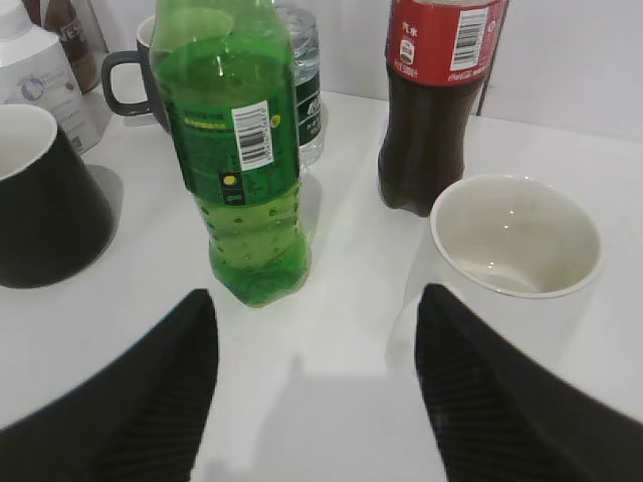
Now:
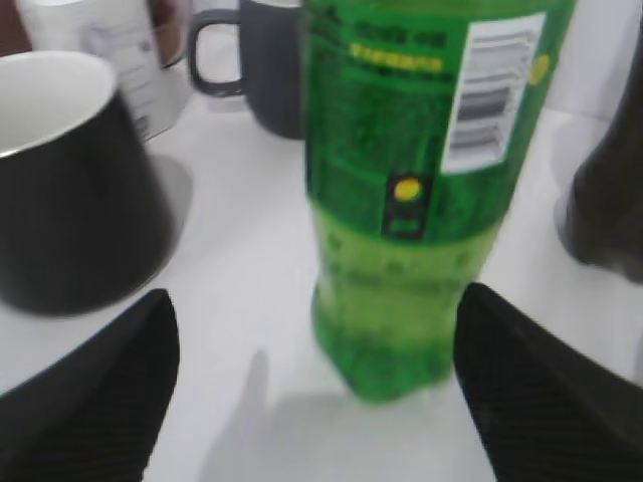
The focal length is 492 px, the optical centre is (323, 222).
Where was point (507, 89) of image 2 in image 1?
[261, 132]
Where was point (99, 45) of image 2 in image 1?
[35, 91]
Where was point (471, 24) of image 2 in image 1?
[232, 110]
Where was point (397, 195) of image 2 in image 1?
[225, 183]
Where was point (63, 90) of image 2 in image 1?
[17, 132]
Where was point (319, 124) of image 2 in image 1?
[181, 152]
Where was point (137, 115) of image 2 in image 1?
[71, 138]
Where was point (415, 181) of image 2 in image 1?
[232, 175]
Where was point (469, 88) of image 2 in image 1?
[242, 134]
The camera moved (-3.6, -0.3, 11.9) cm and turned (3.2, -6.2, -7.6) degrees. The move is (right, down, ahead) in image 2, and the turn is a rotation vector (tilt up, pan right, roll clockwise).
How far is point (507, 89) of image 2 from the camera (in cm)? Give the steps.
Match in image 1: (261, 132)
Lens distortion: small
Corrected for the turn = (261, 132) rotated by (-3.2, 6.2, 7.6) degrees = (325, 157)
Shift in x = 325 − 507 = -182 px
Pixels from centre = 325 − 323 = 2 px
Depth = (focal length × move right − pixels from centre × move ahead) / shift = (492 × (-3.6) − 2 × 11.9) / (-182) = (-1771.2 − 23.8) / (-182) = -1795 / (-182) = 9.9 cm
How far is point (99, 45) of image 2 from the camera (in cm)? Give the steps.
Match in image 1: (35, 91)
Lens distortion: small
Corrected for the turn = (35, 91) rotated by (-3.2, 6.2, 7.6) degrees = (122, 95)
Shift in y = 95 − 45 = 50 px
Pixels from centre = 95 − 222 = -127 px
Depth = (focal length × move down − pixels from centre × move ahead) / shift = (492 × (-0.3) − (-127) × 11.9) / 50 = (-147.6 − (-1511.3)) / 50 = 1363.7 / 50 = 27.3 cm
